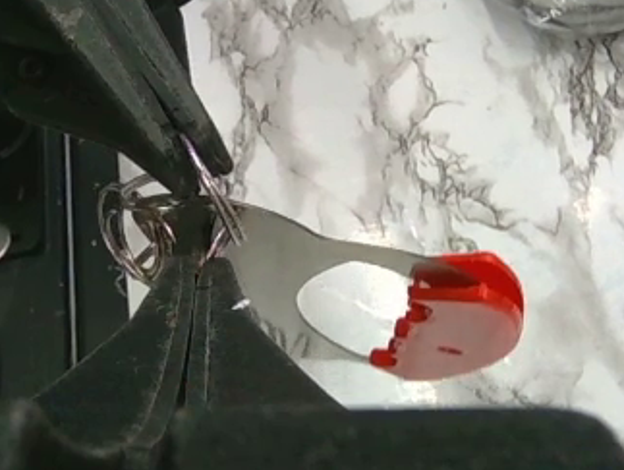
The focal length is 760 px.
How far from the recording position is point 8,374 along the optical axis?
0.429 meters

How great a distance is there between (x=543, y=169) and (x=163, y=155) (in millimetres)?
372

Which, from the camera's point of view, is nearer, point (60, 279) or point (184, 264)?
point (184, 264)

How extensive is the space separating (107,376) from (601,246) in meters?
0.401

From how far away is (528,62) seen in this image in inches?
19.82

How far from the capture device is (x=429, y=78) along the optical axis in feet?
1.652

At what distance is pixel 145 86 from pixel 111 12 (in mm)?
15

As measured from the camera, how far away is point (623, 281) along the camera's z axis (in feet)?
1.425

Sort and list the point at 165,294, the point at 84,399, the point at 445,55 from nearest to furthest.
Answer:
the point at 84,399 < the point at 165,294 < the point at 445,55

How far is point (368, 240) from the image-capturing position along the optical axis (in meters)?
0.459

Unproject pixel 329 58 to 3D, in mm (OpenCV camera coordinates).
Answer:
(11, -120, 516)

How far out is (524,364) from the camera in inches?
16.43

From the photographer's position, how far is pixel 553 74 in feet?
1.635

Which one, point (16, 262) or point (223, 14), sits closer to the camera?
point (16, 262)

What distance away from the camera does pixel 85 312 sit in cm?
44.7

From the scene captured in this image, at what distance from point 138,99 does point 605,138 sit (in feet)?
1.311

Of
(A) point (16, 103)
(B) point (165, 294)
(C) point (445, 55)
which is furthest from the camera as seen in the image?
(C) point (445, 55)

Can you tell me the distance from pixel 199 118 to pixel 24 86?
2.67 inches

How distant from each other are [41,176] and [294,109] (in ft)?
0.565

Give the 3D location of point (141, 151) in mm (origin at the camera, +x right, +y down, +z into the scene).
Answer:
(-33, -16, 144)

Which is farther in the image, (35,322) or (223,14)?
(223,14)

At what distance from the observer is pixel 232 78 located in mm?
515

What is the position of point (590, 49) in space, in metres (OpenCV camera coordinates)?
(0.180, -0.121, 0.505)
